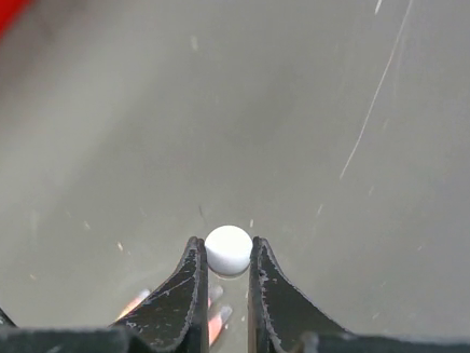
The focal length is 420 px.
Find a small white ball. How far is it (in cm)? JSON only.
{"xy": [229, 244], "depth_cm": 13.0}
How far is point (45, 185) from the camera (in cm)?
37.3
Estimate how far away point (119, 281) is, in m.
0.34
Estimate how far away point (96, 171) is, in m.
0.37
